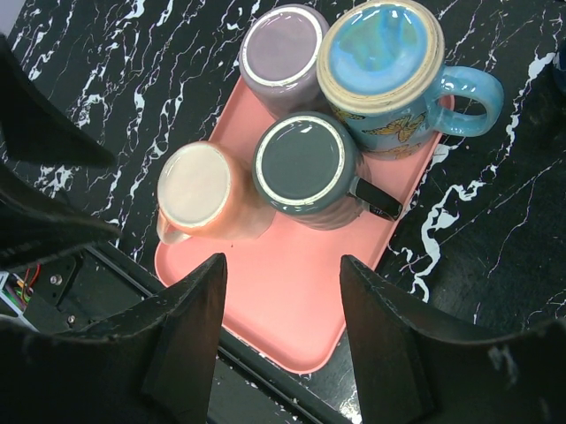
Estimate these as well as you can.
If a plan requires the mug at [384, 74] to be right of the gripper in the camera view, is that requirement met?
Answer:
Yes
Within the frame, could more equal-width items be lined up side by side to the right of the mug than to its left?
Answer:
No
